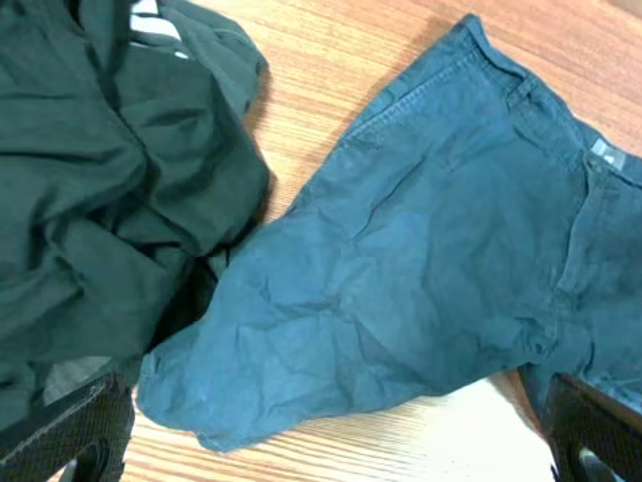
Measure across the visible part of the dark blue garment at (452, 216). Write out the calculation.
True size ≈ 31.9 cm
Opposite edges: (449, 33), (455, 389)
Size in pixels = √((455 - 449)² + (389 - 33)²) = 356 px
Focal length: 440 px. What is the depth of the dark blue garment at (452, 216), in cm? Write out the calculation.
Distance from the camera = focal length × true size / size in pixels = 440 × 31.9 / 356 = 39.4 cm
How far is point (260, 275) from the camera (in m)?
0.316
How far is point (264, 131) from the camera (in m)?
0.377
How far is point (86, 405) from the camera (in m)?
0.079
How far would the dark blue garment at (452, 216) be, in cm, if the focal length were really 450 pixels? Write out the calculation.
Distance from the camera = focal length × true size / size in pixels = 450 × 31.9 / 356 = 40.3 cm
